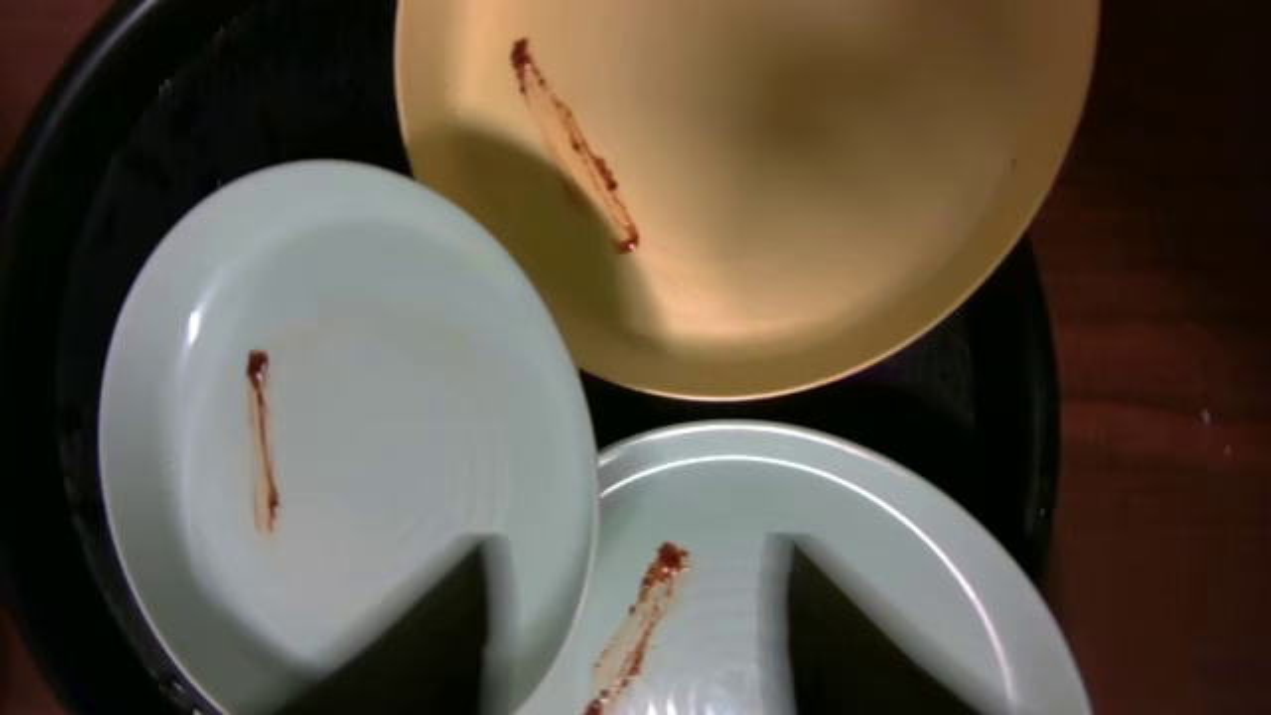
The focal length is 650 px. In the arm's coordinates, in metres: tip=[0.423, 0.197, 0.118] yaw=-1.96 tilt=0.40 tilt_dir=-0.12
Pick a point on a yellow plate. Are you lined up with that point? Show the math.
Yellow plate: at (831, 136)
Going straight down, the gripper lands at: (669, 453)
Error right in the picture ≈ 0.048 m
Error up in the picture ≈ 0.096 m
Picture right, in the arm's axes = (cos(yaw), sin(yaw)) = (cos(-1.96), sin(-1.96)) = (-0.379, -0.925)
Picture up, in the arm's axes = (-sin(yaw), cos(yaw)) = (0.925, -0.379)
Move = error right · picture right + error up · picture up = 0.048 · (-0.379, -0.925) + 0.096 · (0.925, -0.379) = (0.071, -0.081) m
Goal = tip + move = (0.423, 0.197) + (0.071, -0.081) = (0.494, 0.116) m
Length of the move = √(0.071² + (-0.081)²) = 0.108 m
Lined up (within 0.02 m)? 0.108 ≥ 0.02, so no
